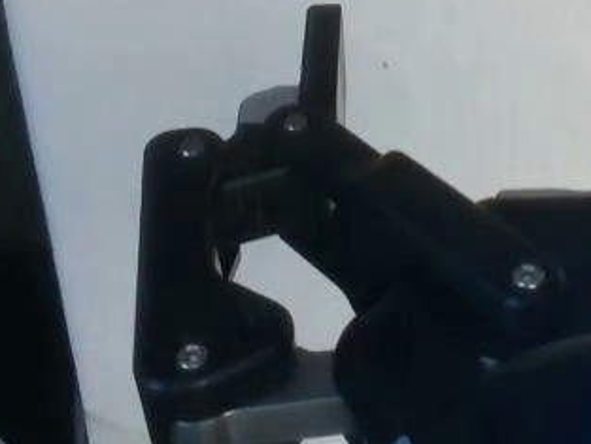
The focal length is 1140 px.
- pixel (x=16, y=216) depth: 1692 millimetres.
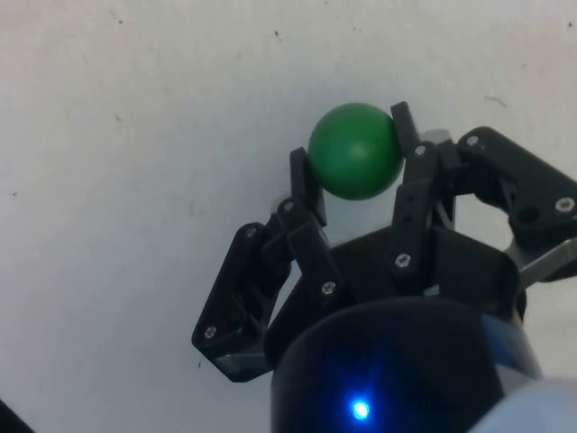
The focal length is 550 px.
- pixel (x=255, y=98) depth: 372 millimetres.
